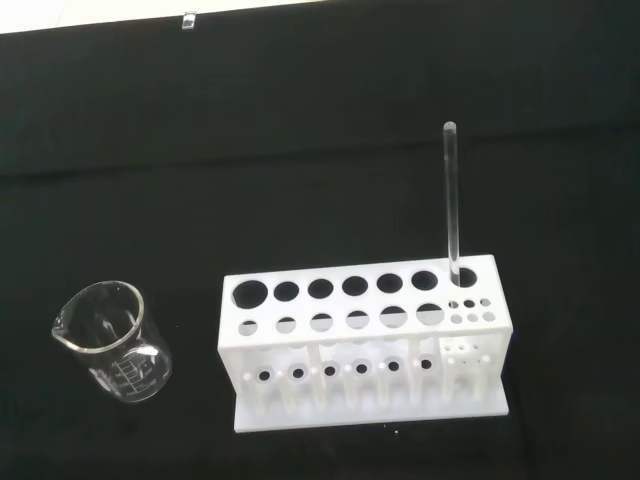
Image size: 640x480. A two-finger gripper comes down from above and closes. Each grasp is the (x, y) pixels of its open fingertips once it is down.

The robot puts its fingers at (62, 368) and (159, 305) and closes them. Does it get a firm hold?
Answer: Yes

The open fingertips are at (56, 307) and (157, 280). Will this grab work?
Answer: No

